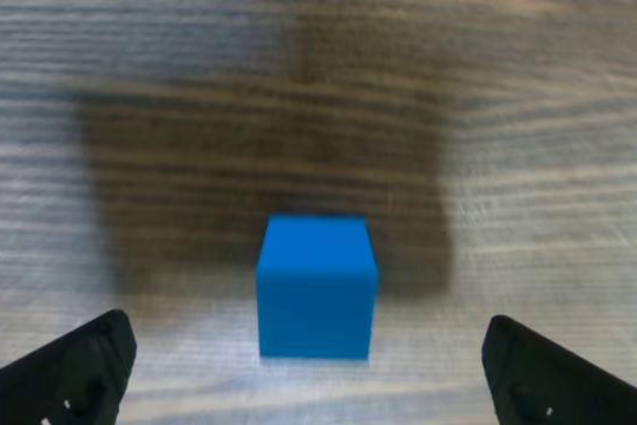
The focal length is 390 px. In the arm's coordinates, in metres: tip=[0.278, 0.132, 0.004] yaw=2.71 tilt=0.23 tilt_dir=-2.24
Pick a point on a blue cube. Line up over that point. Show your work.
Blue cube: pixel (316, 283)
Going straight down, the gripper lands at: (310, 331)
Error right in the image ≈ 0.002 m
Error up in the image ≈ 0.020 m
Image right, in the arm's axes = (cos(yaw), sin(yaw)) = (cos(2.71), sin(2.71)) = (-0.908, 0.418)
Image up, in the arm's axes = (-sin(yaw), cos(yaw)) = (-0.418, -0.908)
Move = error right × image right + error up × image up = 0.002 × (-0.908, 0.418) + 0.020 × (-0.418, -0.908) = (-0.010, -0.017) m
New position = tip + move = (0.278, 0.132) + (-0.010, -0.017) = (0.268, 0.115) m
Length of the move = √((-0.010)² + (-0.017)²) = 0.01972 m
Lined up before the move (within 0.02 m)? 0.01972 < 0.02, so yes
